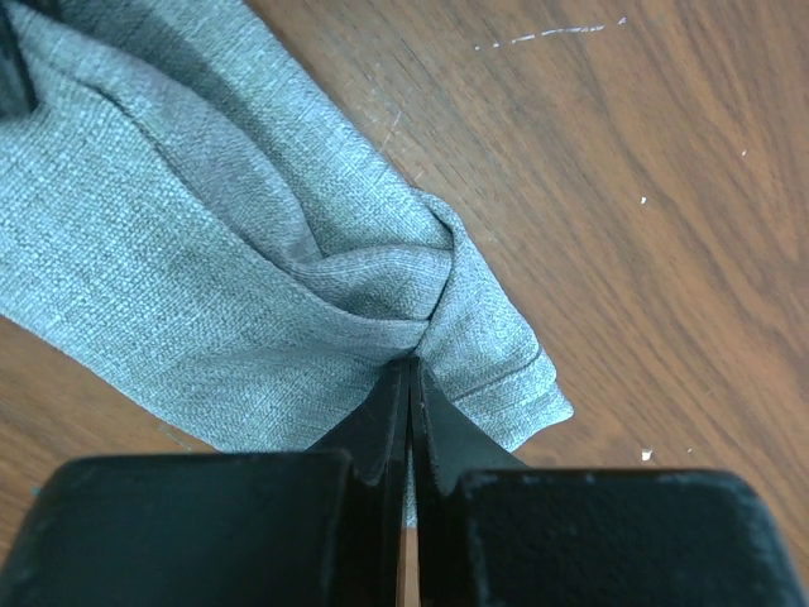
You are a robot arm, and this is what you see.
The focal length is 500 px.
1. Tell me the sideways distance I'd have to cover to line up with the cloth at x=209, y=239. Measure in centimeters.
4.2 cm to the left.
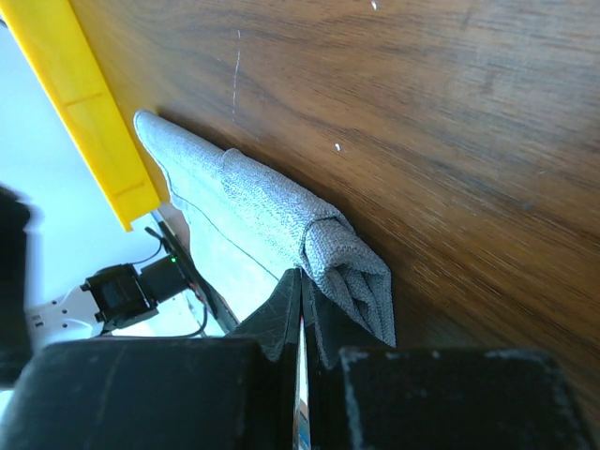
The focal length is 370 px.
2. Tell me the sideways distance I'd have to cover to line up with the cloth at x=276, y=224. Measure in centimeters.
0.9 cm to the left.
